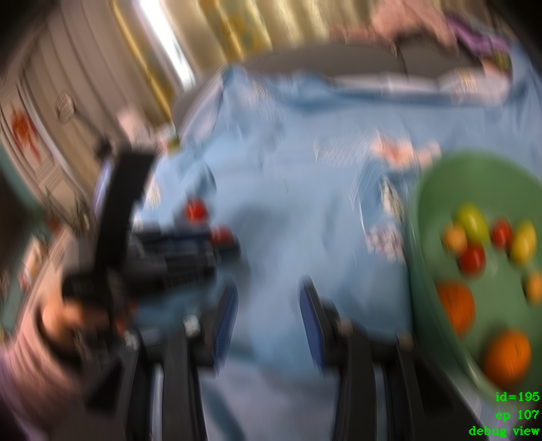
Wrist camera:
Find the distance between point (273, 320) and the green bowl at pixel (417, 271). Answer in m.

0.122 metres

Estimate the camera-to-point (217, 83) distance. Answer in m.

0.479 metres

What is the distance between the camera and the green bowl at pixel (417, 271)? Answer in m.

0.086 metres

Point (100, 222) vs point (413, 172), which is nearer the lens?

point (100, 222)

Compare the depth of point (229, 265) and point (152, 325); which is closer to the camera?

point (152, 325)

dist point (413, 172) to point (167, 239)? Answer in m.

0.283 metres

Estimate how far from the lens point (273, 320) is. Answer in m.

0.168 metres

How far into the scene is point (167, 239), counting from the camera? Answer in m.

0.210 metres

